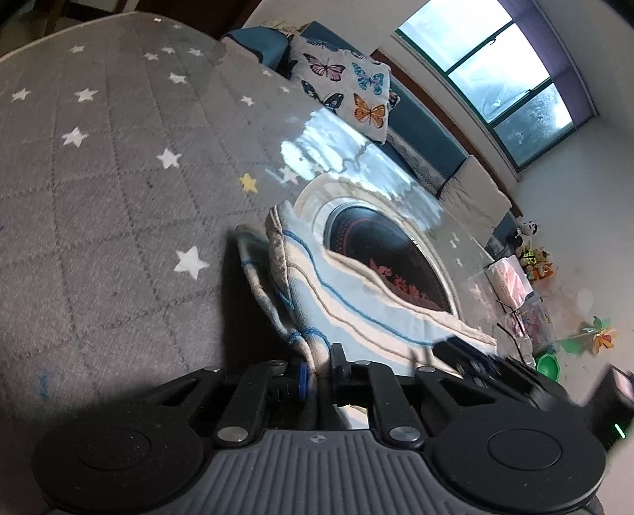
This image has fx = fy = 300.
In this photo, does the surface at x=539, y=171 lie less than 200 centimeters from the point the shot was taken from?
No
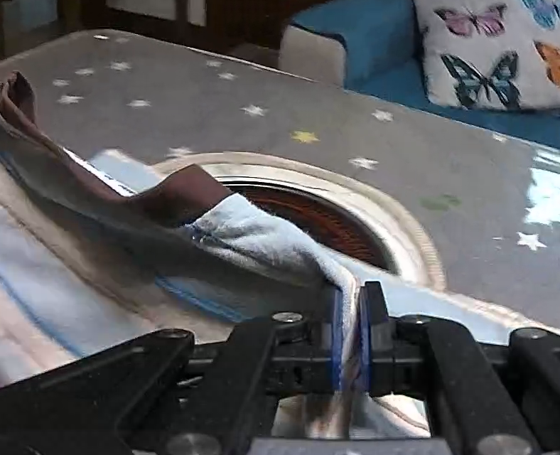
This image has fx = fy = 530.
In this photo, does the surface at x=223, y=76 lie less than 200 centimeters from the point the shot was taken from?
Yes
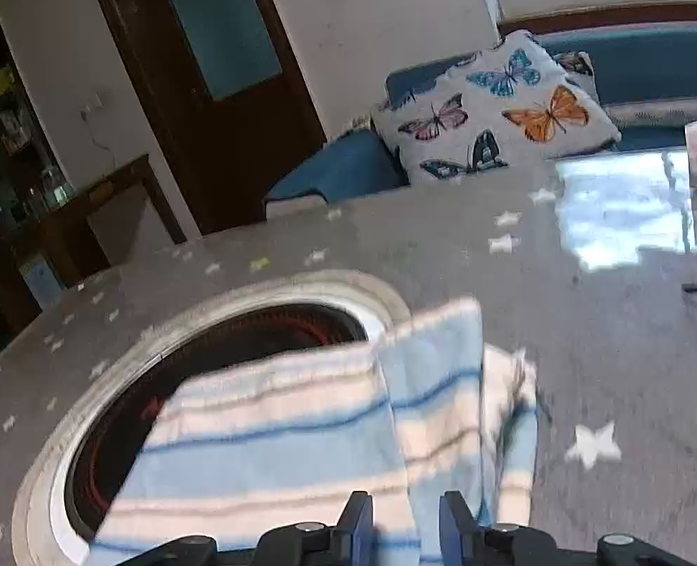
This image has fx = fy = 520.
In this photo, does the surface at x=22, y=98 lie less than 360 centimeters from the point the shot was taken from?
Yes
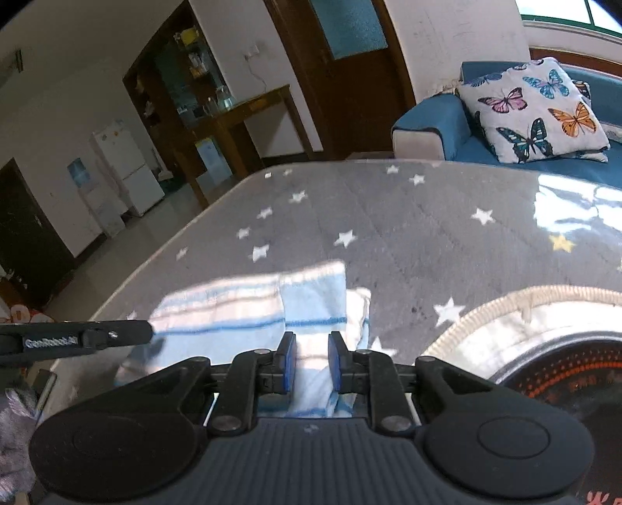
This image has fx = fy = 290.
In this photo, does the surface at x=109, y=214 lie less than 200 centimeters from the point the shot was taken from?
No
